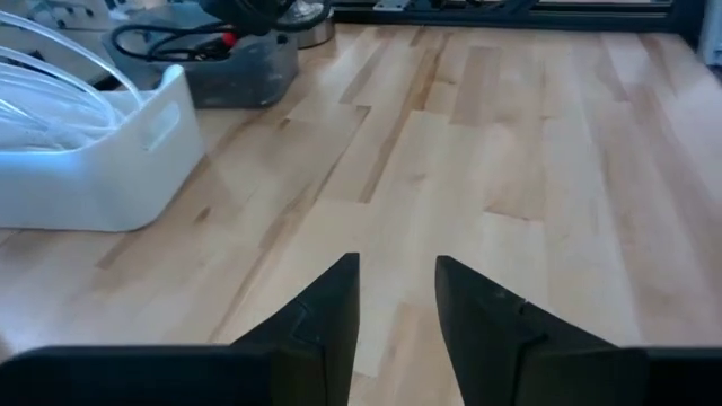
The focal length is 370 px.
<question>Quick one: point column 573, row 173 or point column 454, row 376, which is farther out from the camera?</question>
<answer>point column 573, row 173</answer>
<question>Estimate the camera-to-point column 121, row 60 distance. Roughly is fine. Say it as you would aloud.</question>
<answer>forty-one centimetres</answer>
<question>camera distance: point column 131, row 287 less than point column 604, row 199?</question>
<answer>yes</answer>
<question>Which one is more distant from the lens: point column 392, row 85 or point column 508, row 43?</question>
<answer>point column 508, row 43</answer>
